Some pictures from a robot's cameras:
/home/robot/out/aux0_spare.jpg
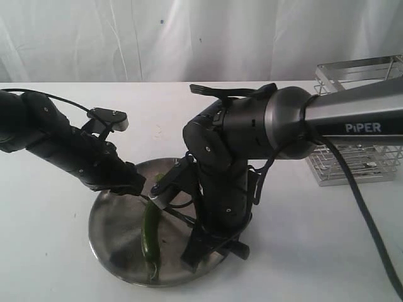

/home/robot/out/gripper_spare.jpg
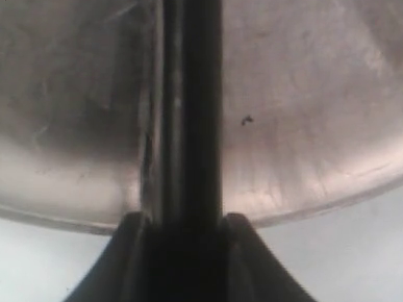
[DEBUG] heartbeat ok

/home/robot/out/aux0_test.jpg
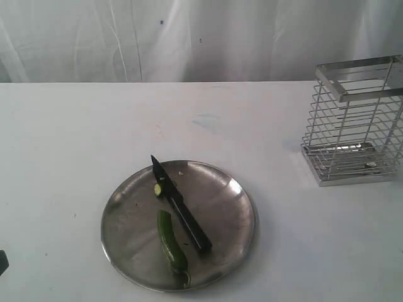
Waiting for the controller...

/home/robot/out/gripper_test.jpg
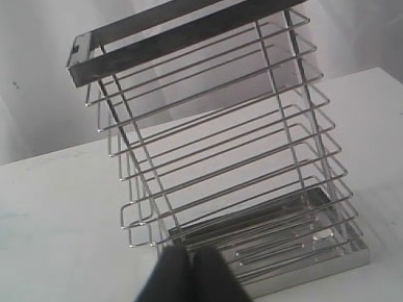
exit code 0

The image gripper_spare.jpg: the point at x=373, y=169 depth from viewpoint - 14.9cm
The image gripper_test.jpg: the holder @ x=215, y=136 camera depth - 64.8cm
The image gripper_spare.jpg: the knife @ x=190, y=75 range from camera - 11.1cm
